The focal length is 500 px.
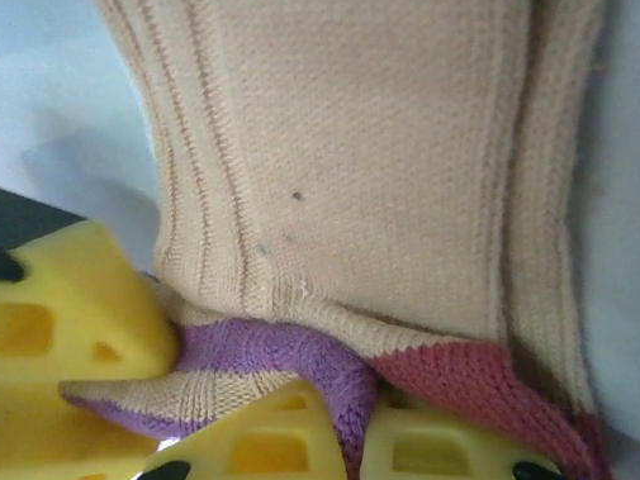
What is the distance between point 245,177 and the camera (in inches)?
3.38

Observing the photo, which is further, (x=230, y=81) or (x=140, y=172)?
(x=140, y=172)

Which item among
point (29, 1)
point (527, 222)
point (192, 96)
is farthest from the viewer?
point (29, 1)

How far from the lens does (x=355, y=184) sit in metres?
0.072

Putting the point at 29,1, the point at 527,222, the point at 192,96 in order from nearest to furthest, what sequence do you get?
the point at 527,222 < the point at 192,96 < the point at 29,1

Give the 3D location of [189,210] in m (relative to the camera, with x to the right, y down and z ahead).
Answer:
(-0.026, -0.006, 0.101)

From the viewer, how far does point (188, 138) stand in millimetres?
91

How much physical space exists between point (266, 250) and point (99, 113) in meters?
0.074

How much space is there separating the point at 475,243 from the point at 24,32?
0.140 m

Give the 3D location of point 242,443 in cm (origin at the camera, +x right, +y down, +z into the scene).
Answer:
(-1.1, 2.9, 7.1)

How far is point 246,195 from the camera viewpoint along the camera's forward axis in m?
0.088

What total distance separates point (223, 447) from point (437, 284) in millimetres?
37

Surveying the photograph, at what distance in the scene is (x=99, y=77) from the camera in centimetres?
12.4

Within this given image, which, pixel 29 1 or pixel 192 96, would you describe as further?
pixel 29 1

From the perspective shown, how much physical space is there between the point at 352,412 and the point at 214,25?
0.061 m

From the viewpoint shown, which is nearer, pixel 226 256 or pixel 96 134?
pixel 226 256

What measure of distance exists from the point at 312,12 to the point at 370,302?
44 millimetres

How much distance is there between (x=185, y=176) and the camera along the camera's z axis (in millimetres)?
98

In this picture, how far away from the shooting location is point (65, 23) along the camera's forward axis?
12.1 cm

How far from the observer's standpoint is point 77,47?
0.404 ft

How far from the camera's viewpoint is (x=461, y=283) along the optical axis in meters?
0.069

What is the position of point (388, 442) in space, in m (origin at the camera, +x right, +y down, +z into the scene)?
(0.010, 0.028, 0.069)

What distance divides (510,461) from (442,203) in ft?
0.112
